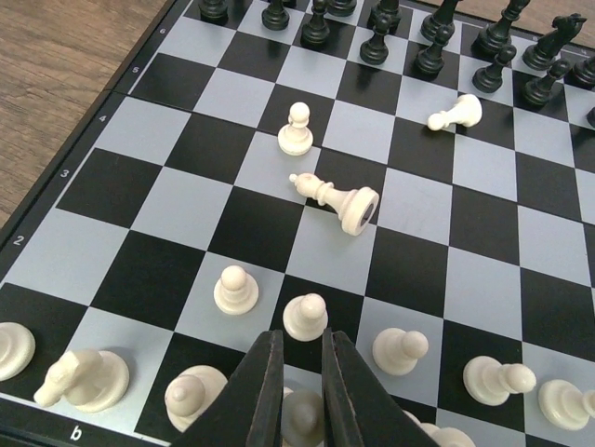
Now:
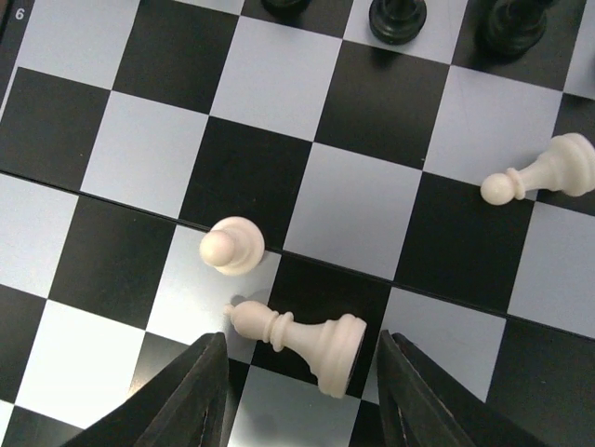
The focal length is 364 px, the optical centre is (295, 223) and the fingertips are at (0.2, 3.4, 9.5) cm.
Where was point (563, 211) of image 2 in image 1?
[470, 138]
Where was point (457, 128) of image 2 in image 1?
[410, 100]
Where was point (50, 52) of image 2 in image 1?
[178, 48]
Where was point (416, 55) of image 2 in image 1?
[385, 69]
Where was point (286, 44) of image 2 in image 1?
[317, 59]
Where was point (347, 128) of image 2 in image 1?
[352, 95]
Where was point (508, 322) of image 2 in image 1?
[453, 187]
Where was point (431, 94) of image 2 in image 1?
[395, 85]
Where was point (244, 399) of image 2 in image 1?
[298, 234]
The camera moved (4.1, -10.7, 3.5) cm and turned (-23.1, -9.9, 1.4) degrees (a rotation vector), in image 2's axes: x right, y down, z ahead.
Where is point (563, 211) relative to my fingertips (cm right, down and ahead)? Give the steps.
In image 1: (470, 138)
Lens distortion: small
Corrected for the turn = (470, 138) rotated by (23.1, 9.9, -1.4) degrees = (605, -76)
Shift in y = -76 - 211 = -287 px
Pixels from centre = -76 - 223 = -299 px
Depth = (focal length · move down - pixels from centre · move ahead) / shift = (364 · (-10.7) - (-299) · 3.5) / (-287) = (-3894.8 - (-1046.5)) / (-287) = -2848.3 / (-287) = 9.9 cm
Right of the camera = (x - centre x) · depth / focal length = (563 - 295) · 9.9 / 364 = 7.3 cm
Down from the camera = (y - centre y) · depth / focal length = (211 - 223) · 9.9 / 364 = -0.3 cm
Offset = (right, down, depth) - fingertips = (7.3, -0.3, 9.9) - (0.2, 3.4, 9.5) = (7.1, -3.7, 0.4) cm
Would the fingertips close on that exact spot? no
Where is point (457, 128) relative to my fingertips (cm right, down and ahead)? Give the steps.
In image 1: (410, 100)
Lens distortion: small
Corrected for the turn = (410, 100) rotated by (23.1, 9.9, -1.4) degrees = (525, -131)
Shift in y = -131 - 128 = -259 px
Pixels from centre = -131 - 223 = -354 px
Depth = (focal length · move down - pixels from centre · move ahead) / shift = (364 · (-10.7) - (-354) · 3.5) / (-259) = (-3894.8 - (-1239)) / (-259) = -2655.8 / (-259) = 10.3 cm
Right of the camera = (x - centre x) · depth / focal length = (457 - 295) · 10.3 / 364 = 4.6 cm
Down from the camera = (y - centre y) · depth / focal length = (128 - 223) · 10.3 / 364 = -2.7 cm
Offset = (right, down, depth) - fingertips = (4.6, -2.7, 10.3) - (0.2, 3.4, 9.5) = (4.4, -6.1, 0.8) cm
Would the fingertips close on that exact spot? no
